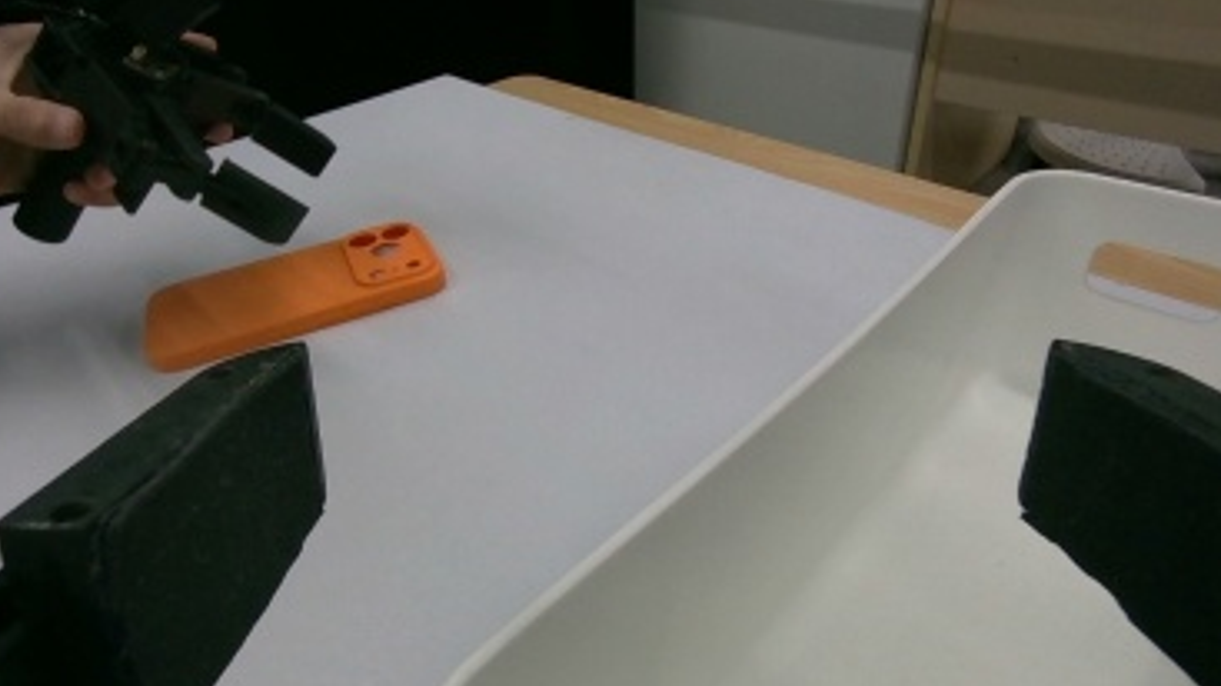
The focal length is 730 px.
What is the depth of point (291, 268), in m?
0.40
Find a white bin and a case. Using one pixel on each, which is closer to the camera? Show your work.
White bin: pixel (966, 571), depth: about 22.9 cm
Case: pixel (291, 301), depth: about 37.3 cm
Comparison: 22.9 < 37.3
Answer: white bin
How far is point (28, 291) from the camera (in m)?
0.42
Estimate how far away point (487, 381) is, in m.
0.33
